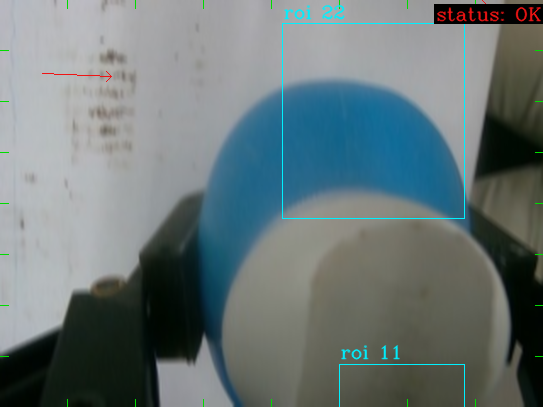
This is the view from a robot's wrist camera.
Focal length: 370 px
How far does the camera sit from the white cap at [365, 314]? 59 mm.
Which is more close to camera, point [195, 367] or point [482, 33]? Point [482, 33].
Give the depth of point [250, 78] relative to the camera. 231 mm.
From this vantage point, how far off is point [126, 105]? 235 mm.
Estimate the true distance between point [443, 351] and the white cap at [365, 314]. 15 mm.
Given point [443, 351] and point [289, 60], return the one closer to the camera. Point [443, 351].
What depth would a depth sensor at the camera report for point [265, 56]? 228 mm.
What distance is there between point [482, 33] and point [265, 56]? 136 mm.
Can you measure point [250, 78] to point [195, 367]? 199 mm.
